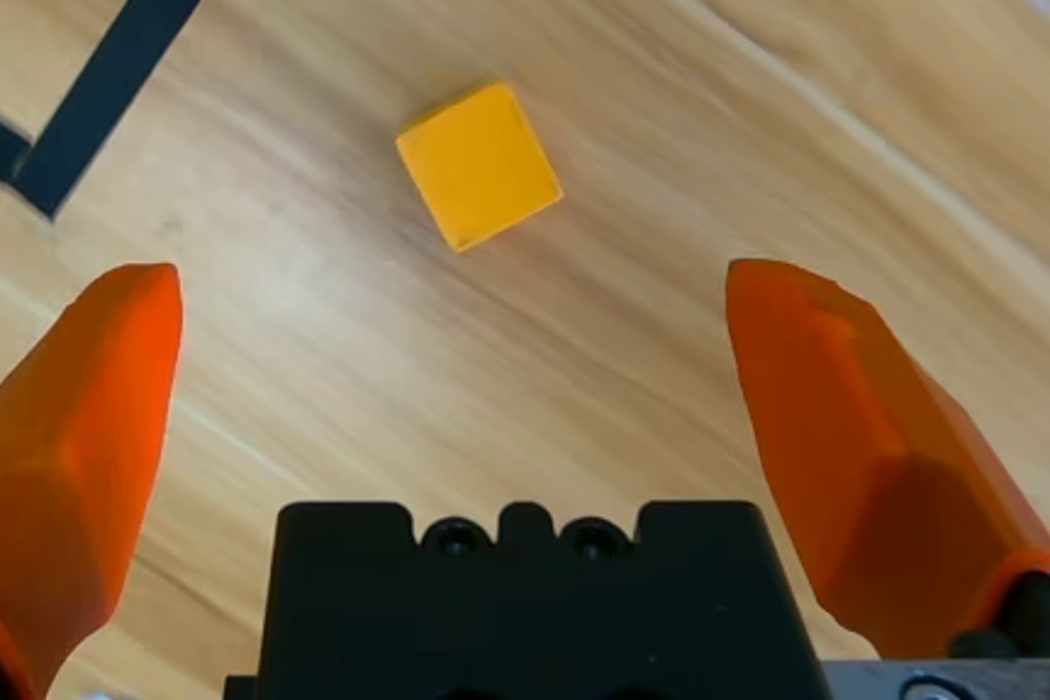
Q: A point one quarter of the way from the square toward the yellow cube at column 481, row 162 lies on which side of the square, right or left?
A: Right.
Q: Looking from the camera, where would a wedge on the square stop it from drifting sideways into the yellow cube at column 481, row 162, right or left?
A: Right.
